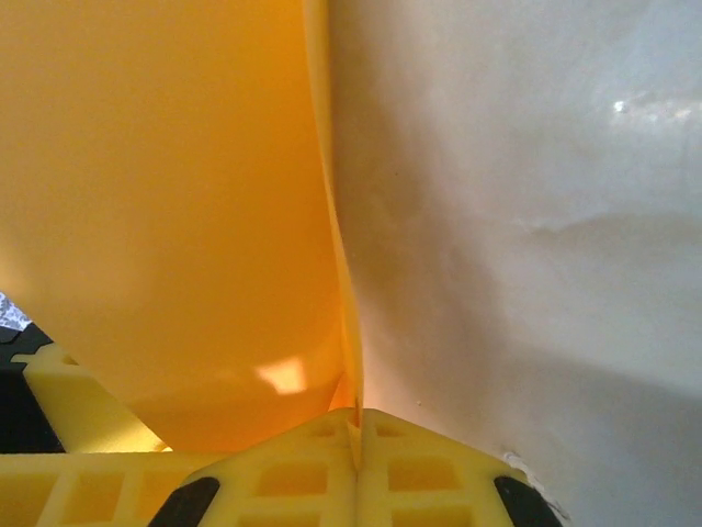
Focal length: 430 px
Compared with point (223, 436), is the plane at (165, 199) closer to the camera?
yep

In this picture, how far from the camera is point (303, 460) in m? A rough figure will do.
0.07 meters

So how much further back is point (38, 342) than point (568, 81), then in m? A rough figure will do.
0.06 meters

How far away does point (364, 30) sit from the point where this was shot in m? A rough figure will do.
0.08 meters

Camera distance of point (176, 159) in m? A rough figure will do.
0.08 meters

